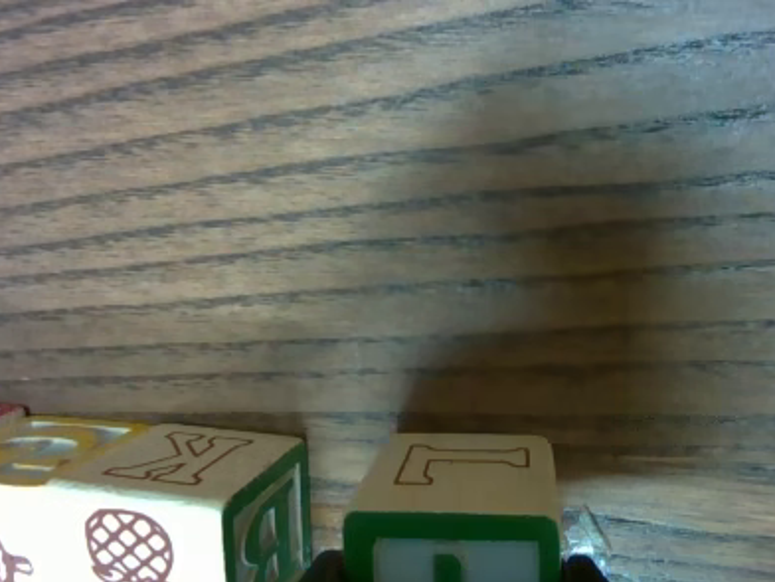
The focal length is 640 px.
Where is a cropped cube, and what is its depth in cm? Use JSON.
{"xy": [451, 523], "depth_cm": 8.2}
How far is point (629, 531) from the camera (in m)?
0.12
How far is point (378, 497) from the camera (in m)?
0.09
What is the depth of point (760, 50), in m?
0.09
